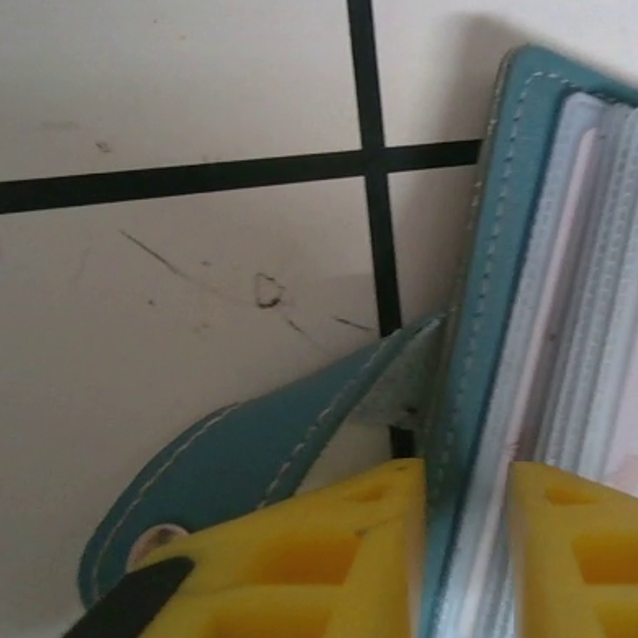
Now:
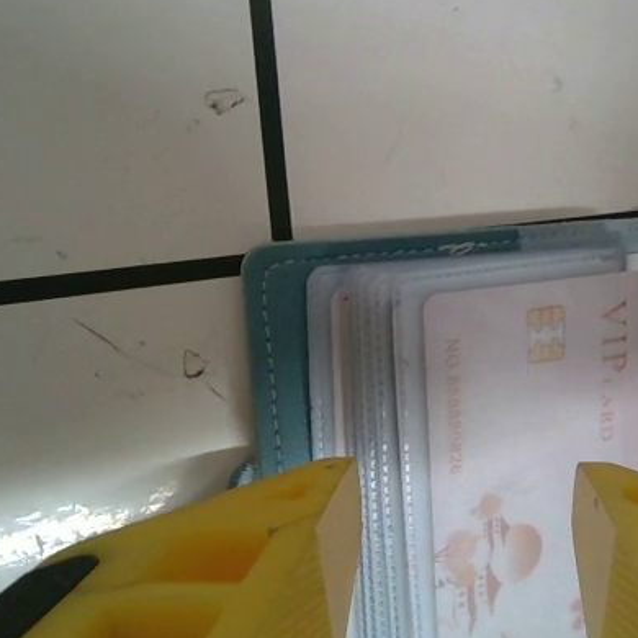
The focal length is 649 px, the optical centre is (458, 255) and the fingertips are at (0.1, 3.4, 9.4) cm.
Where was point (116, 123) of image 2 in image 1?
out of view
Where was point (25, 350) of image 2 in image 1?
[61, 270]
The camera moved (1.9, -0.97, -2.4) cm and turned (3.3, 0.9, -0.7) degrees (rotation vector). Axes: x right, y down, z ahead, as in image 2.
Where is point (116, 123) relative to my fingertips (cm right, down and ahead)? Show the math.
In image 1: out of view, so can't triangulate
Depth ≈ 10.9 cm
Right of the camera = (x − centre x) × depth / focal length = (116 − 458) × 10.9 / 649 = -5.7 cm
Down from the camera = (y − centre y) × depth / focal length = (123 − 255) × 10.9 / 649 = -2.2 cm
Offset = (right, down, depth) − fingertips = (-5.7, -2.2, 10.9) − (0.1, 3.4, 9.4) = (-5.8, -5.6, 1.5) cm
Between the fingers? no
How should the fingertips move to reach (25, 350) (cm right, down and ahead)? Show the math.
In image 1: (61, 270)
Lens distortion: small
Corrected for the turn = (61, 270) rotated by (-3.3, -0.9, 0.7) degrees = (45, 303)
Parallax in y = 303 − 350 = -47 px
Pixels from centre = 303 − 255 = 48 px
Depth = (focal length × move down − pixels from centre × move ahead) / parallax = (649 × (-0.97) − 48 × (-2.4)) / (-47) = (-629.53 − (-115.2)) / (-47) = -514.33 / (-47) = 10.9 cm
Right of the camera = (x − centre x) × depth / focal length = (25 − 458) × 10.9 / 649 = -7.3 cm
Down from the camera = (y − centre y) × depth / focal length = (350 − 255) × 10.9 / 649 = 1.6 cm
Offset = (right, down, depth) − fingertips = (-7.3, 1.6, 10.9) − (0.1, 3.4, 9.4) = (-7.4, -1.8, 1.5) cm
Between the fingers? no
